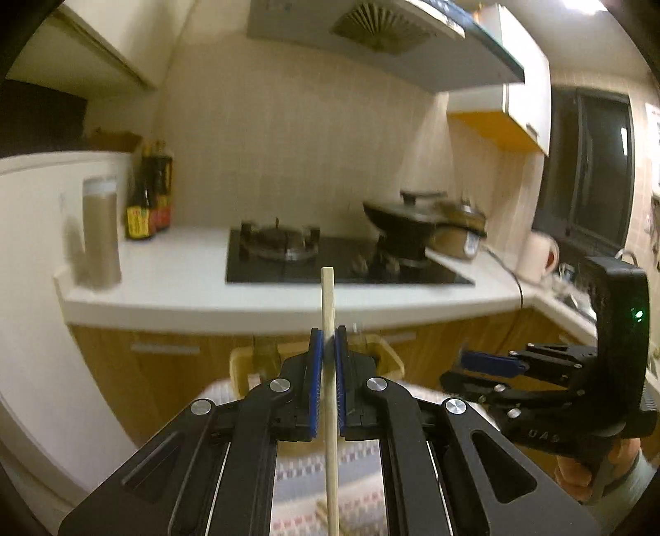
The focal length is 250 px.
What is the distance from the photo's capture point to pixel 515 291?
75.8 cm

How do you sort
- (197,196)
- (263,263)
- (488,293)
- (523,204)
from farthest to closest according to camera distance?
(523,204) > (197,196) > (488,293) > (263,263)

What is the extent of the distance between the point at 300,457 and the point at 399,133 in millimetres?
1149

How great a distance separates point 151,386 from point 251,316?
0.985ft

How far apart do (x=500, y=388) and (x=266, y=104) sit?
986 mm

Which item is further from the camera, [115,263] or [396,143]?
[396,143]

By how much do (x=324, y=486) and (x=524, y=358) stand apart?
27.5 centimetres

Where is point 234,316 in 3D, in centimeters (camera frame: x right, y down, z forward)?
(-15.5, 6.9, 38.8)

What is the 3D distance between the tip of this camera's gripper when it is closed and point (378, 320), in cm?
38.7

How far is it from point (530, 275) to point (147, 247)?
4.805 feet

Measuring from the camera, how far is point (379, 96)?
85.8 cm

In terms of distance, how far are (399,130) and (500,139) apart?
665 mm

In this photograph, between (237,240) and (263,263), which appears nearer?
(263,263)

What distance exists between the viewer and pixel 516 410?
0.102 meters

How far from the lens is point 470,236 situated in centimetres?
96.6

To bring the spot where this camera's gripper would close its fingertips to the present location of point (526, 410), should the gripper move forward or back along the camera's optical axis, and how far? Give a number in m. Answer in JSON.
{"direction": "back", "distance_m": 0.031}

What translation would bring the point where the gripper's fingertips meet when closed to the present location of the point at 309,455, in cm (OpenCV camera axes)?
(-2.8, 21.4, 14.9)

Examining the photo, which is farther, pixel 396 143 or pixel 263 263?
pixel 396 143

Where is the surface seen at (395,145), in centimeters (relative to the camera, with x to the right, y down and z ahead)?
(28.6, -55.6, 97.6)

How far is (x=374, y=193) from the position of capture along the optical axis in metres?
1.039

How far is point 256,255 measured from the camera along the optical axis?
24.30 inches

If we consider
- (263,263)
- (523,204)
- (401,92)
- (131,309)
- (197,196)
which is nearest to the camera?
(131,309)

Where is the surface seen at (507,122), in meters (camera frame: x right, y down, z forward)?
(0.793, -0.676, 0.773)

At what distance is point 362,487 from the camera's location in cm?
24.0

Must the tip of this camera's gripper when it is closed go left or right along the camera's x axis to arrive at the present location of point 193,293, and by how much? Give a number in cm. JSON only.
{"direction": "left", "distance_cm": 23.9}

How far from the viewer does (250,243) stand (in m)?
0.657

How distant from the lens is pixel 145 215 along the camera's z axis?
538mm
